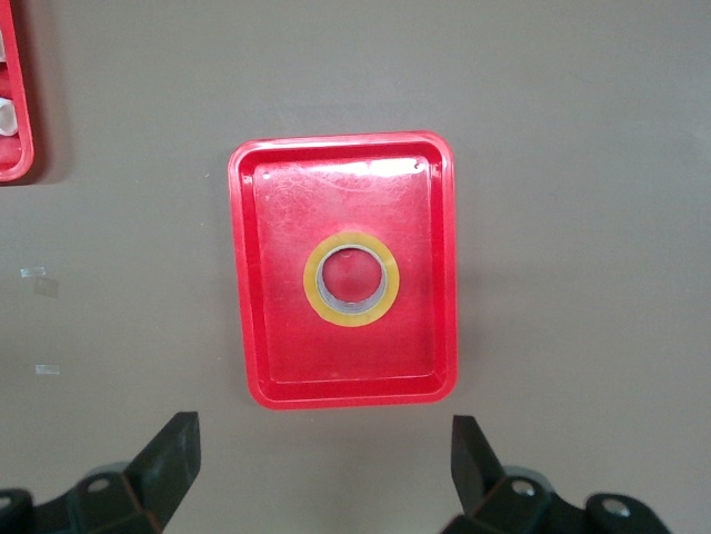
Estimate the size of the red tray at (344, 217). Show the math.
True size ≈ 33.0 cm
Opposite edges: (339, 135), (354, 405)
Size in pixels = √((354 - 339)² + (405 - 135)²) = 270 px
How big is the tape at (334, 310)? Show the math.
True size ≈ 11.1 cm
Opposite edges: (303, 279), (399, 279)
Size in pixels = 399 - 303 = 96 px
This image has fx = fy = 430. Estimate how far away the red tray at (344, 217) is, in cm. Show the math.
Distance from the camera = focal length · true size / size in pixels = 430 · 33.0 / 270 = 52.6 cm
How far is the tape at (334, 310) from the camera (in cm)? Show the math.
Distance from the camera = focal length · true size / size in pixels = 430 · 11.1 / 96 = 49.7 cm
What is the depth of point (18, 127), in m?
0.496
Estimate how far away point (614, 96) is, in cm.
51.5
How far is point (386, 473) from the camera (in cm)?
58.9
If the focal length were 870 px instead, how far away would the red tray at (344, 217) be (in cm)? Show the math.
Distance from the camera = focal length · true size / size in pixels = 870 · 33.0 / 270 = 106.3 cm
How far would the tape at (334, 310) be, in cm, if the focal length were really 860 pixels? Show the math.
Distance from the camera = focal length · true size / size in pixels = 860 · 11.1 / 96 = 99.4 cm
